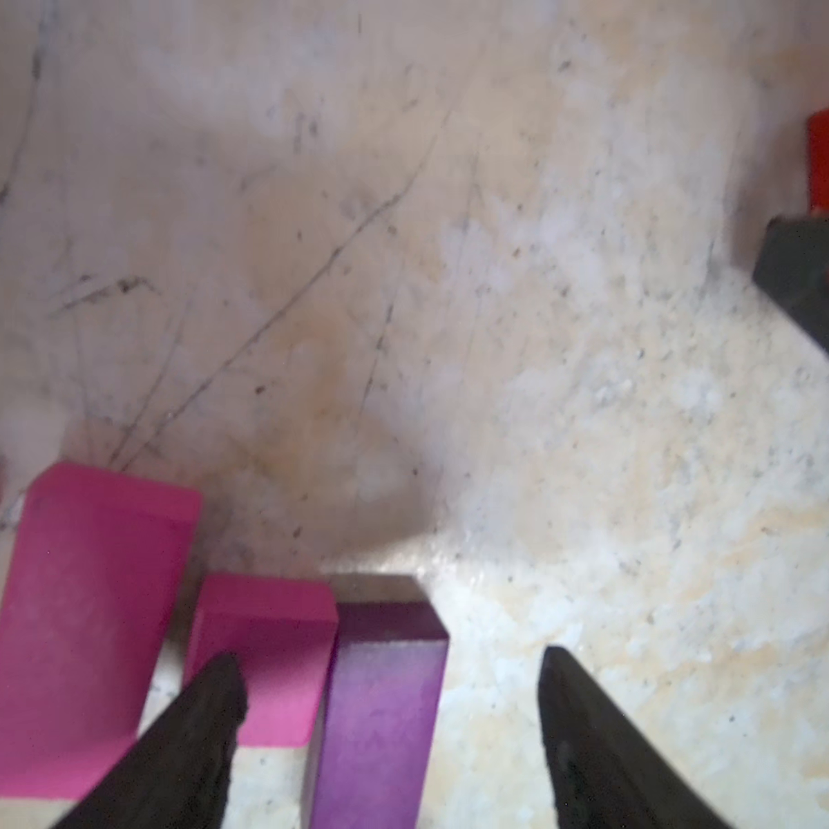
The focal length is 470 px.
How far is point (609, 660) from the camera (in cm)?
14.9
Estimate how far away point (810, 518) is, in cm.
16.2
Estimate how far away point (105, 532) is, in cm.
8.5
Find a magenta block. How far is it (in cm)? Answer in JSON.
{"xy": [74, 631], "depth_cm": 8.7}
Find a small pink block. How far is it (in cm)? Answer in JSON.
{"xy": [269, 646], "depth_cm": 9.9}
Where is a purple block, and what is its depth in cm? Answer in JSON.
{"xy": [377, 718], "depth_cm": 11.1}
